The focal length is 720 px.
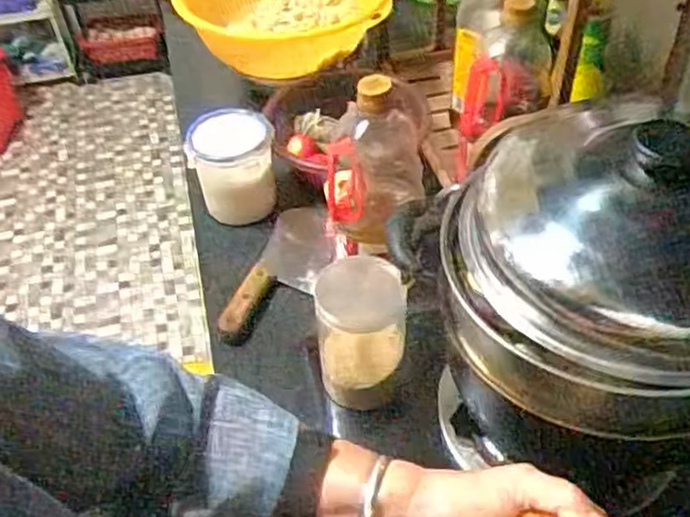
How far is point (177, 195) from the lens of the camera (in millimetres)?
2175

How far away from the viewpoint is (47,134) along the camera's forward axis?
2.33 m

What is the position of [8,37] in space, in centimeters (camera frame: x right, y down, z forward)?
(-111.9, -73.4, 238.0)

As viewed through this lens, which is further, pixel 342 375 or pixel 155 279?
pixel 155 279

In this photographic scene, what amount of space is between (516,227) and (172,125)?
2.00 m

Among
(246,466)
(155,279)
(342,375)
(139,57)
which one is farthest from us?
(139,57)

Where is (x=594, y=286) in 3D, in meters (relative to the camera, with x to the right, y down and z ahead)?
(0.156, 0.017, 0.449)

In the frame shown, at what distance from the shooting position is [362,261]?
25.85 inches

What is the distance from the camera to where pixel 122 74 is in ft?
8.30

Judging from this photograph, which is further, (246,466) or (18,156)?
(18,156)

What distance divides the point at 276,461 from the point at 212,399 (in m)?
0.06

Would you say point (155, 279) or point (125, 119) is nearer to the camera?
point (155, 279)

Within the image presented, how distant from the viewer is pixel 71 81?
2.45m

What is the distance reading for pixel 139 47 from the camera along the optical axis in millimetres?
2449

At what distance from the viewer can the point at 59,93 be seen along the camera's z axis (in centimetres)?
241.4

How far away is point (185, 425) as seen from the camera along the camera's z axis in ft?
1.46

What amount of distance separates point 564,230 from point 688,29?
1.355ft

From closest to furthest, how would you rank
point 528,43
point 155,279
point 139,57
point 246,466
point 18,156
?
point 246,466, point 528,43, point 155,279, point 18,156, point 139,57

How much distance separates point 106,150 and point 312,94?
1.43 m

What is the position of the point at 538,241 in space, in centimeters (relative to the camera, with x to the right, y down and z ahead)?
(13.7, -1.2, 50.7)

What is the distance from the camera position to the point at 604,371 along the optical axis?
0.46 metres

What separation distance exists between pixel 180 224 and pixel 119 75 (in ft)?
2.64

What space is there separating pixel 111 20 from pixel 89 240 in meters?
0.84
